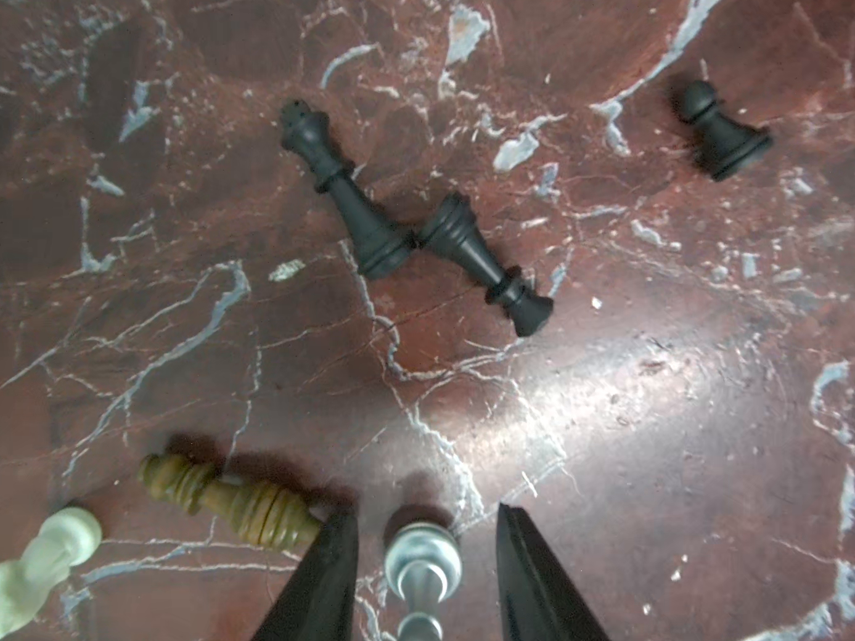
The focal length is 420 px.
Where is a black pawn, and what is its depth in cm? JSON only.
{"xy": [722, 130], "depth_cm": 10.4}
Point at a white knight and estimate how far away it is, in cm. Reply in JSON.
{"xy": [41, 563], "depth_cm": 12.5}
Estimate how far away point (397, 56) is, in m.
0.11
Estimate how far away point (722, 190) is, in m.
0.12
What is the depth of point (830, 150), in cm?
11.4
